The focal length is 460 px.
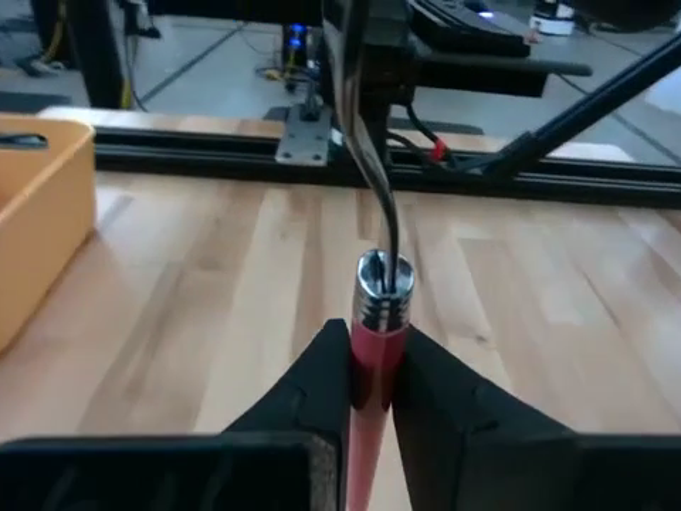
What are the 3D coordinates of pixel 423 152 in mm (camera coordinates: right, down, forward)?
(86, -107, 484)

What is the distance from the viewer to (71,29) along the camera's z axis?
4.817 feet

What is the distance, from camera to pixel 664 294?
359 millimetres

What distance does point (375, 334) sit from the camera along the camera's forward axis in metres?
0.082

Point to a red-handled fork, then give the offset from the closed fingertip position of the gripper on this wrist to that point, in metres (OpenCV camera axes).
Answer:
(369, 354), offset (-0.002, -0.002, -0.024)

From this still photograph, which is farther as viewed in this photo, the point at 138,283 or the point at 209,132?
the point at 209,132

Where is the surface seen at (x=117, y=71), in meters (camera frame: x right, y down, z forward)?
(-0.778, -0.639, 1.571)

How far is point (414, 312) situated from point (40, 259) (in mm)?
244

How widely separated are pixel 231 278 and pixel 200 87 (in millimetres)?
3473

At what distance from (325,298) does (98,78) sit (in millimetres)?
1609

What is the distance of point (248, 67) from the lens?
391.4cm

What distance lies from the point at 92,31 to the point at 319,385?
177.0cm

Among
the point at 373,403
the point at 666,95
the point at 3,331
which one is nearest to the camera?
the point at 373,403

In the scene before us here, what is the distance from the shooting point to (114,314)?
29.2cm

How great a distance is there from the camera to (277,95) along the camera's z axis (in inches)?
134.08

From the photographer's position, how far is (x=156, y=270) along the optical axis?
1.093 feet

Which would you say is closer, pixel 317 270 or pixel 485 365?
pixel 485 365

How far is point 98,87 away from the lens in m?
1.566
